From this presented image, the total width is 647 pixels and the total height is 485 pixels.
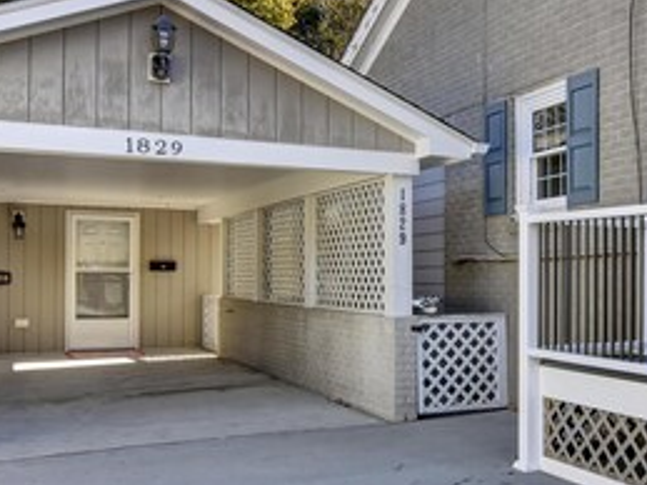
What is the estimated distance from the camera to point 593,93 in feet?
22.6

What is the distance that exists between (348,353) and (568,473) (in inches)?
135

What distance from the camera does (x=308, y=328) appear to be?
369 inches

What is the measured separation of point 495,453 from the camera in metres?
5.91

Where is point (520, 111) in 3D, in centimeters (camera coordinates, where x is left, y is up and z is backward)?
(-193, 128, -806)

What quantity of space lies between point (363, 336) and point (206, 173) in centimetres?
248

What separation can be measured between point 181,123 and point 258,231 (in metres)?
4.70

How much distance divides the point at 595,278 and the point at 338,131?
9.20ft

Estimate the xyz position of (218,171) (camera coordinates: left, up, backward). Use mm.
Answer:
(1002, 706, -8741)

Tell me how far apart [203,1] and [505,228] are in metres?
3.48

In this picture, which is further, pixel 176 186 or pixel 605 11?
pixel 176 186

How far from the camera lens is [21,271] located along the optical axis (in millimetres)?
13658

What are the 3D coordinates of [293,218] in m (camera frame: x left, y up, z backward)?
(0.31, 0.28, -10.24)

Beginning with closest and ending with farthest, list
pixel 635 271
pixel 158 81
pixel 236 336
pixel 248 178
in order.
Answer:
pixel 635 271, pixel 158 81, pixel 248 178, pixel 236 336

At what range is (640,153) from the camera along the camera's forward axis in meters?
6.28

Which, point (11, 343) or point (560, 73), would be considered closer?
point (560, 73)

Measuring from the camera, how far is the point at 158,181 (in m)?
10.1

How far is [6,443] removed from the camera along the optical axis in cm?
687

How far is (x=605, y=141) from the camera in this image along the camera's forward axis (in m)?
6.73

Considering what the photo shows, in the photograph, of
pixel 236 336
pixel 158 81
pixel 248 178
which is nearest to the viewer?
pixel 158 81

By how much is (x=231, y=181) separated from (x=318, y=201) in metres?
1.15

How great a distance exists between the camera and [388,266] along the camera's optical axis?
7481 millimetres
